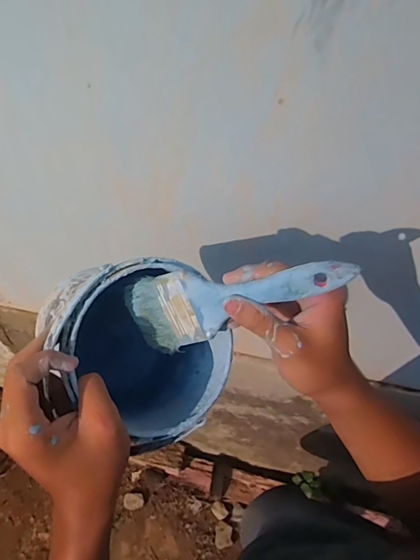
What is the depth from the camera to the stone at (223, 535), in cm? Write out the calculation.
Edges: (221, 521), (222, 549)
True span parallel to the image plane ~ 9.1 cm
Span in pixels = sqrt((222 - 221)**2 + (549 - 521)**2) = 28 px
Focal length ~ 420 px
Depth = focal length * true span / span in pixels = 420 * 9.1 / 28 = 136.5 cm
